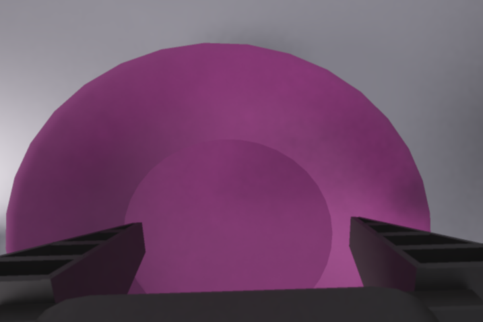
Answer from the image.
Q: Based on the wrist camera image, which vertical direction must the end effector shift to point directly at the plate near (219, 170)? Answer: up
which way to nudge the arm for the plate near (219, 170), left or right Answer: left
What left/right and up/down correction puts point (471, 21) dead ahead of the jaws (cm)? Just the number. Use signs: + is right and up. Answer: (9.3, 8.0)
